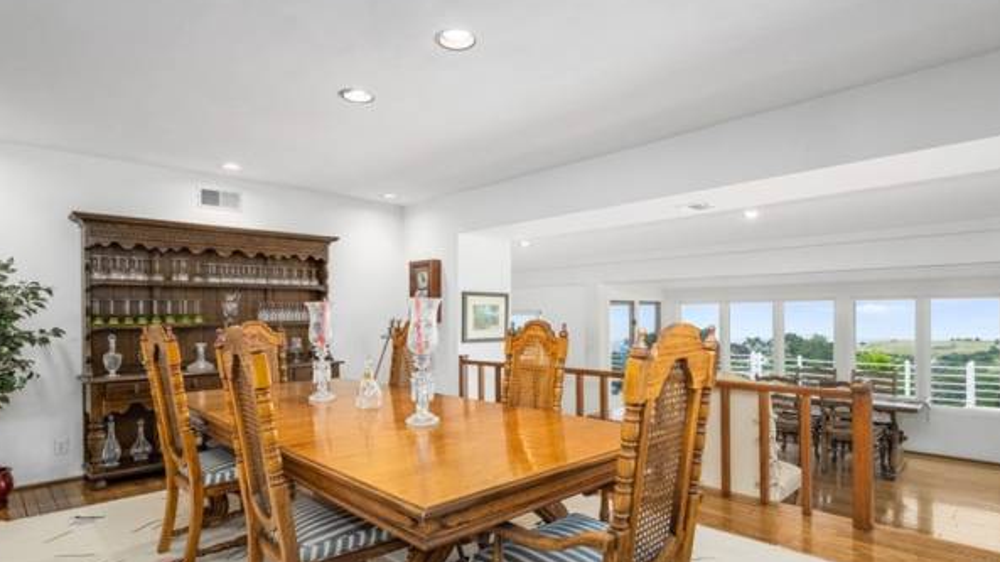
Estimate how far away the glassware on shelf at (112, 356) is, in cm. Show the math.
Opposite edges: (114, 333), (109, 376)
Actual span ≈ 32.1 cm
Span in pixels = √((114 - 109)² + (376 - 333)²) = 43 px
Focal length ≈ 560 px
Depth = focal length × actual span / span in pixels = 560 × 32.1 / 43 = 418.0 cm
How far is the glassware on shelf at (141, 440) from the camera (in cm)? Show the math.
Opposite edges: (144, 419), (134, 461)
Actual span ≈ 33.5 cm
Span in pixels = √((144 - 134)² + (461 - 419)²) = 43 px
Depth = focal length × actual span / span in pixels = 560 × 33.5 / 43 = 436.3 cm
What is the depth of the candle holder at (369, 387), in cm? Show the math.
Opposite edges: (372, 367), (368, 409)
Actual span ≈ 22.2 cm
Span in pixels = √((372 - 368)² + (409 - 367)²) = 42 px
Depth = focal length × actual span / span in pixels = 560 × 22.2 / 42 = 296.0 cm
